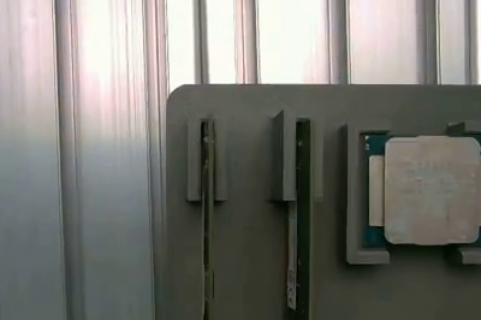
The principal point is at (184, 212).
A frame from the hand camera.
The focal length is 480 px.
Output the position of the ram relative to the camera: x, y, z in centimeters, axes x right, y down, z forward. Answer: (1.0, 0.8, 19.4)
Identify the square silver processor chip and give its position relative to the camera as x, y, z in centimeters, using the axes x right, y down, z forward. Answer: (9.9, -0.9, 18.6)
